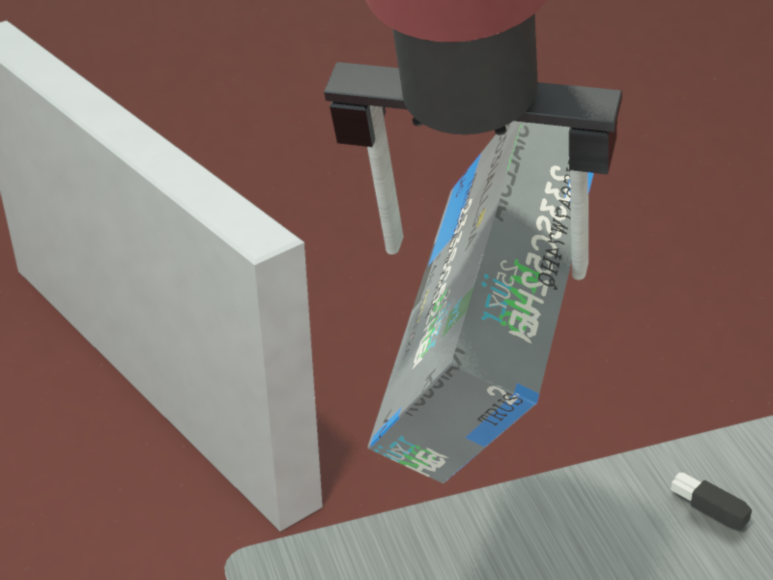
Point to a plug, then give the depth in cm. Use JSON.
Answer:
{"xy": [713, 501], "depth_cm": 82.7}

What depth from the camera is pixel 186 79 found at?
2794mm

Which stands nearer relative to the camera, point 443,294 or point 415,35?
point 415,35

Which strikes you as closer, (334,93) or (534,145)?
(334,93)

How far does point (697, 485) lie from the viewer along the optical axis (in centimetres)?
83.9

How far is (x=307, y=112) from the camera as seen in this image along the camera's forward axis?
2675 millimetres

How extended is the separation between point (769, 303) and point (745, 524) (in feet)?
4.57

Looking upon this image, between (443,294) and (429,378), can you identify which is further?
(443,294)

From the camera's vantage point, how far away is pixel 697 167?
8.146ft

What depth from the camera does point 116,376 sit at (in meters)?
2.04

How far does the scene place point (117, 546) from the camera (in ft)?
5.81

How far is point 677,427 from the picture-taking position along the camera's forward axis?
1.93 m

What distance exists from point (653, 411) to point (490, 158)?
1340 mm

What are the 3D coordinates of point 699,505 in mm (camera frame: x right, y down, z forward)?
(191, 132, 835)

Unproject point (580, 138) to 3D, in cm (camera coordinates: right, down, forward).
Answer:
(7.8, -6.1, 54.8)

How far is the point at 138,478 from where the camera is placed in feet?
6.14

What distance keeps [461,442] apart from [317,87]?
2201 millimetres

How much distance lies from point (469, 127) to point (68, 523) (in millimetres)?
1398
